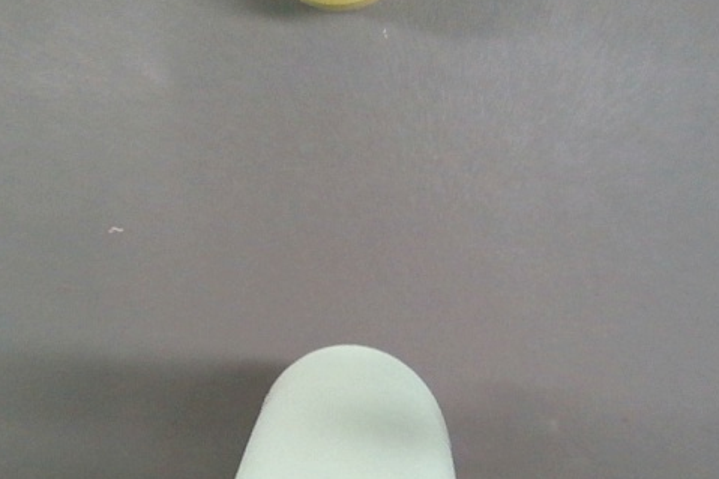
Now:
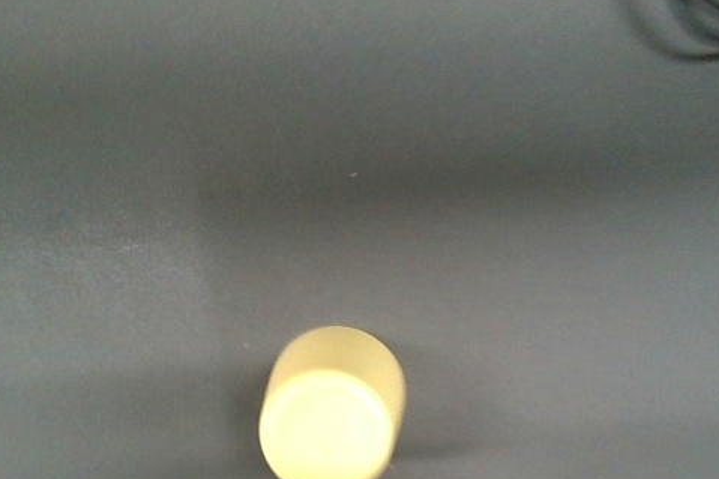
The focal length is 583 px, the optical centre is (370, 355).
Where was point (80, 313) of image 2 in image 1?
out of view
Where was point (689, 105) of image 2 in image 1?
out of view
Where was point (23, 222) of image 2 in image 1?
out of view
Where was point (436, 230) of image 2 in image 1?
out of view
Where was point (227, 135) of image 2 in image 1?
out of view
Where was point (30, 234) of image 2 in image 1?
out of view
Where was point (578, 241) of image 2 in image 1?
out of view
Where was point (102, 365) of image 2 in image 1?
out of view
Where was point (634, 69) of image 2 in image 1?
out of view
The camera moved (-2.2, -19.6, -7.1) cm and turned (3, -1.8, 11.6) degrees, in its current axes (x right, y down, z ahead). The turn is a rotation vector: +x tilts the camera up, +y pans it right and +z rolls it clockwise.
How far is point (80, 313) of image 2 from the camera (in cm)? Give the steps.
In image 1: out of view, so can't triangulate
Depth: about 32.2 cm
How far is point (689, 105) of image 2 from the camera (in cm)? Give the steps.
In image 1: out of view, so can't triangulate
Depth: about 30.6 cm
